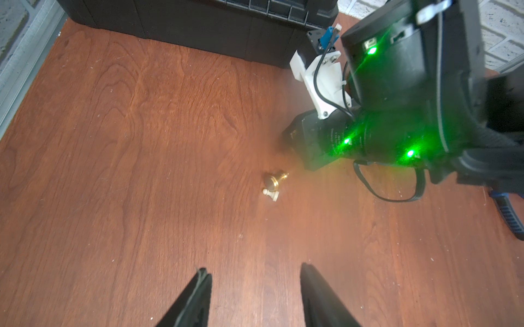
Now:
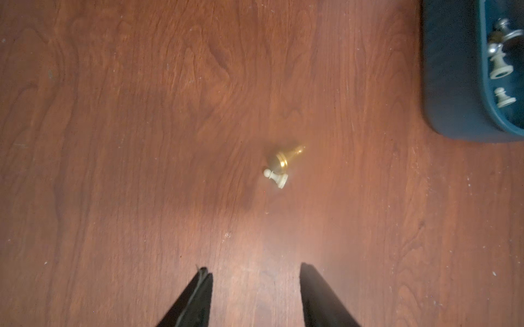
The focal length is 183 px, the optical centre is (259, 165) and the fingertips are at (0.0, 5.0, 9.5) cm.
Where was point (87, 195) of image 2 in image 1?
[144, 211]
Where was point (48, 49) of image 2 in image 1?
[125, 120]
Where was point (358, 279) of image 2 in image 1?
[335, 267]
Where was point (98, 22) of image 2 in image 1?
[156, 103]
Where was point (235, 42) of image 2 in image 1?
[240, 112]
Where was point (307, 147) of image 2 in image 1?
[290, 174]
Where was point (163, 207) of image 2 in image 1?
[196, 217]
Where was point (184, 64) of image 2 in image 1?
[209, 126]
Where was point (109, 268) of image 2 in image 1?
[157, 263]
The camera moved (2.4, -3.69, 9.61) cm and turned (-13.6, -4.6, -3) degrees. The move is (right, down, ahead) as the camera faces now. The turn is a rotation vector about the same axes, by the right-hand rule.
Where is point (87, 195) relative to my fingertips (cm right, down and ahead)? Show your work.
Match in image 1: (144, 211)
Lens distortion: small
With the camera's turn undone = (144, 211) rotated by (13.6, 4.6, 3) degrees = (165, 160)
Parallax in x = 165 − 87 = 78 px
Pixels from centre = 165 − 259 = -94 px
Depth = (focal length × move right − pixels from centre × move ahead) / parallax = (183 × 2.4 − (-94) × 9.61) / 78 = (439.2 − (-903.34)) / 78 = 1342.54 / 78 = 17.2 cm
Right of the camera = (x − centre x) × depth / focal length = (87 − 259) × 17.2 / 183 = -16.2 cm
Down from the camera = (y − centre y) × depth / focal length = (195 − 165) × 17.2 / 183 = 2.8 cm
From the fingertips = (right, down, depth) − fingertips = (-16.2, 2.8, 17.2) − (0.0, 5.0, 9.5) = (-16.2, -2.2, 7.7) cm
Between the fingers? no
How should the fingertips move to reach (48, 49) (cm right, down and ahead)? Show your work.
Match in image 1: (125, 120)
Lens distortion: small
With the camera's turn undone = (125, 120) rotated by (13.6, 4.6, 3) degrees = (139, 67)
Parallax in x = 139 − 48 = 91 px
Pixels from centre = 139 − 259 = -120 px
Depth = (focal length × move right − pixels from centre × move ahead) / parallax = (183 × 2.4 − (-120) × 9.61) / 91 = (439.2 − (-1153.2)) / 91 = 1592.4 / 91 = 17.5 cm
Right of the camera ≈ -20.2 cm
Down from the camera ≈ -10.4 cm
From the fingertips = (right, down, depth) − fingertips = (-20.2, -10.4, 17.5) − (0.0, 5.0, 9.5) = (-20.2, -15.4, 8.0) cm
Between the fingers? no
